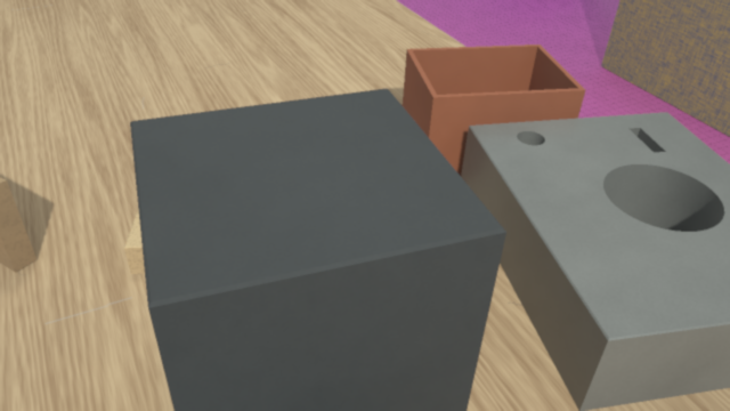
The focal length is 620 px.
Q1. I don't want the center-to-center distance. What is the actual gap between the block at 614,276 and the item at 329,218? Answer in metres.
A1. 0.04m

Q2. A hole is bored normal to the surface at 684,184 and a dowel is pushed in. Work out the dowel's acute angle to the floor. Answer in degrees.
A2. 0 deg

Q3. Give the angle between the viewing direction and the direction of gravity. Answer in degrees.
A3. 53 deg

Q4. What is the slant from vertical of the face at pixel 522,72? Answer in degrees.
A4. 0 deg

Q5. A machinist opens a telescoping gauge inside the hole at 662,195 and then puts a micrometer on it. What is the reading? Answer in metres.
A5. 0.04m

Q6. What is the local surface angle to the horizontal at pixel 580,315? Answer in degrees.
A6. 90 deg

